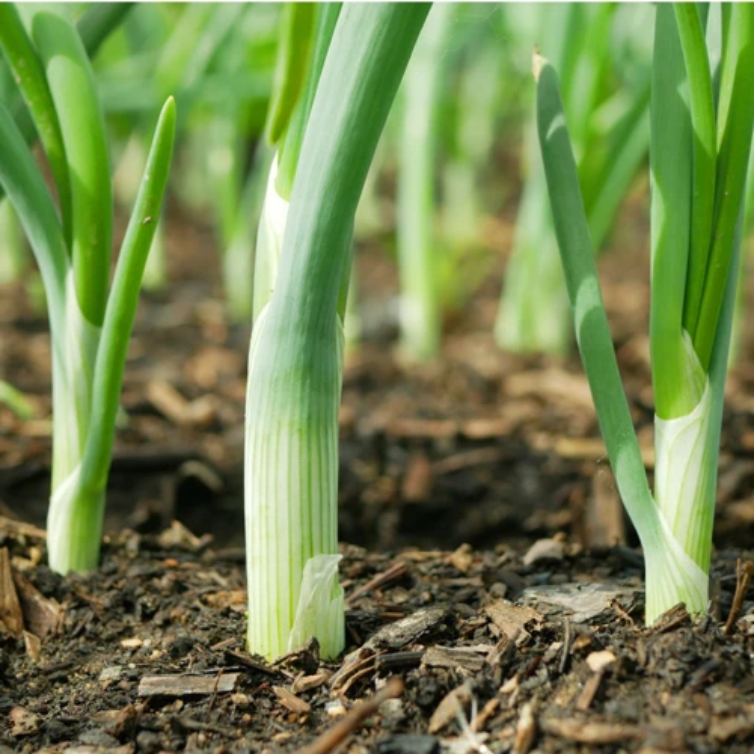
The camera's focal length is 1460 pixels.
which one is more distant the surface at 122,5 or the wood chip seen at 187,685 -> the surface at 122,5
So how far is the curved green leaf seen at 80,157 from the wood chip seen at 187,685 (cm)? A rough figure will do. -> 12 cm
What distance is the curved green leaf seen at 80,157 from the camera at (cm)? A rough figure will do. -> 33 cm
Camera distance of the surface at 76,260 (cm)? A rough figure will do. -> 33 cm
